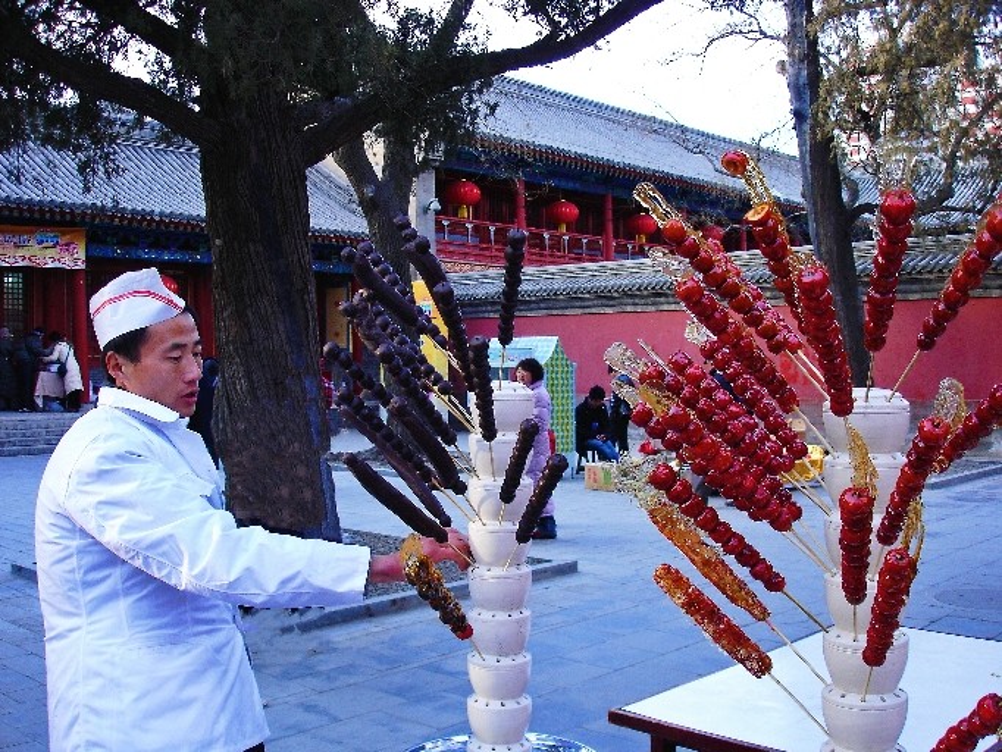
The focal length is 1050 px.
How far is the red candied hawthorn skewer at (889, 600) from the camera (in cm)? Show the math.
Opposite edges: (904, 549), (868, 666)
Actual span ≈ 21.7 cm
Span in pixels = √((904 − 868)² + (666 − 549)²) = 122 px
Distance from the camera = focal length × actual span ÷ span in pixels = 1050 × 21.7 ÷ 122 = 186.8 cm
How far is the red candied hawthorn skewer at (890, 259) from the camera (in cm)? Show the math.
Opposite edges: (900, 185), (873, 353)
Actual span ≈ 29.9 cm
Span in pixels = √((900 − 873)² + (353 − 185)²) = 170 px
Distance from the camera = focal length × actual span ÷ span in pixels = 1050 × 29.9 ÷ 170 = 184.7 cm
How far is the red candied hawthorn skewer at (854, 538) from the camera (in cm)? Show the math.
Opposite edges: (856, 486), (856, 605)
Actual span ≈ 20.4 cm
Span in pixels = 605 − 486 = 119 px
Distance from the camera = focal length × actual span ÷ span in pixels = 1050 × 20.4 ÷ 119 = 180.0 cm
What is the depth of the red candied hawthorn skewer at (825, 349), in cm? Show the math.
Opposite edges: (807, 264), (843, 417)
Actual span ≈ 27.6 cm
Span in pixels = √((843 − 807)² + (417 − 264)²) = 157 px
Distance from the camera = focal length × actual span ÷ span in pixels = 1050 × 27.6 ÷ 157 = 184.6 cm
